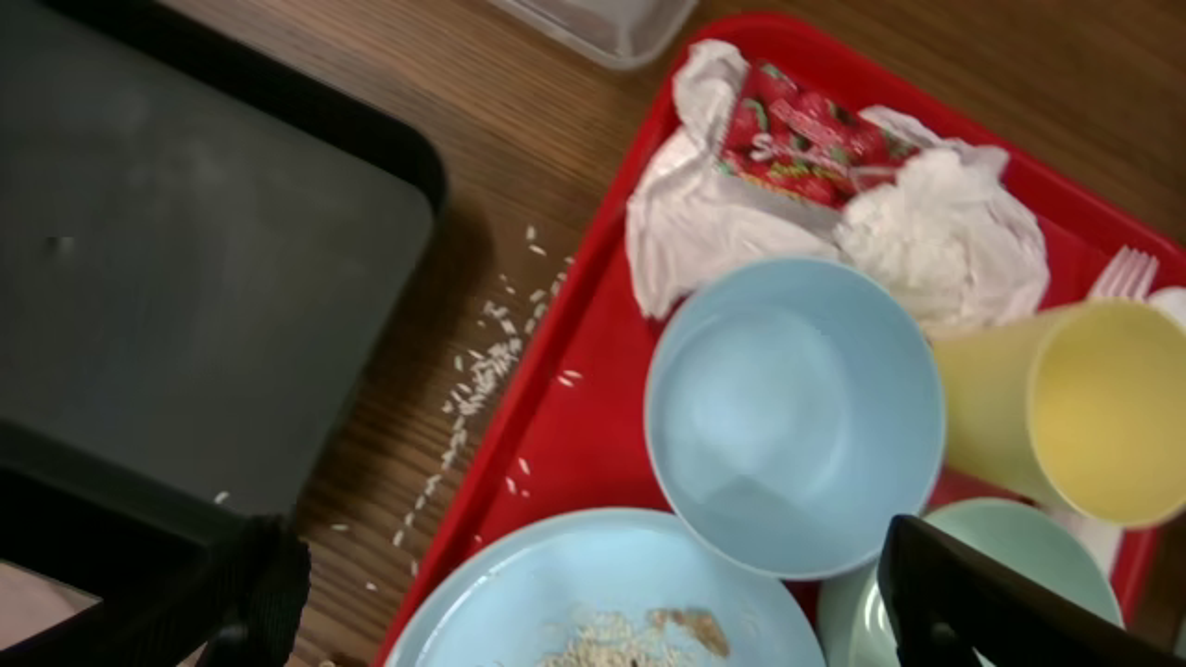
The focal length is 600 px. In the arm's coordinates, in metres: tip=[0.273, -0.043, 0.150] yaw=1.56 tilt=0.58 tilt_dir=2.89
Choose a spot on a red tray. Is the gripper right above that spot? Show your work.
Red tray: at (562, 427)
Going straight down, the gripper lands at: (531, 454)
Gap right in the image ≈ 0.013 m
Gap up in the image ≈ 0.012 m
Image right, in the arm's axes = (cos(yaw), sin(yaw)) = (cos(1.56), sin(1.56)) = (0.011, 1.000)
Image up, in the arm's axes = (-sin(yaw), cos(yaw)) = (-1.000, 0.011)
Move = gap right × image right + gap up × image up = 0.013 × (0.011, 1.000) + 0.012 × (-1.000, 0.011) = (-0.012, 0.013) m
Target = tip + move = (0.273, -0.043) + (-0.012, 0.013) = (0.261, -0.030) m
Distance to move = √((-0.012)² + 0.013²) = 0.018 m
Lined up (within 0.02 m)? 0.018 < 0.02, so yes
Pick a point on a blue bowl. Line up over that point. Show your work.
Blue bowl: at (797, 423)
Going straight down, the gripper lands at: (531, 454)
Gap right in the image ≈ 0.118 m
Gap up in the image ≈ 0.014 m
Image right, in the arm's axes = (cos(yaw), sin(yaw)) = (cos(1.56), sin(1.56)) = (0.011, 1.000)
Image up, in the arm's axes = (-sin(yaw), cos(yaw)) = (-1.000, 0.011)
Move = gap right × image right + gap up × image up = 0.118 × (0.011, 1.000) + 0.014 × (-1.000, 0.011) = (-0.013, 0.118) m
Target = tip + move = (0.273, -0.043) + (-0.013, 0.118) = (0.260, 0.075) m
Distance to move = √((-0.013)² + 0.118²) = 0.119 m
Lined up already (within 0.02 m)? 0.119 ≥ 0.02, so no
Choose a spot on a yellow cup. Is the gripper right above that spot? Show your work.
Yellow cup: at (1064, 382)
Going straight down, the gripper lands at: (531, 454)
Gap right in the image ≈ 0.221 m
Gap up in the image ≈ 0.032 m
Image right, in the arm's axes = (cos(yaw), sin(yaw)) = (cos(1.56), sin(1.56)) = (0.011, 1.000)
Image up, in the arm's axes = (-sin(yaw), cos(yaw)) = (-1.000, 0.011)
Move = gap right × image right + gap up × image up = 0.221 × (0.011, 1.000) + 0.032 × (-1.000, 0.011) = (-0.030, 0.221) m
Target = tip + move = (0.273, -0.043) + (-0.030, 0.221) = (0.243, 0.178) m
Distance to move = √((-0.030)² + 0.221²) = 0.223 m
Lined up (within 0.02 m)? 0.223 ≥ 0.02, so no
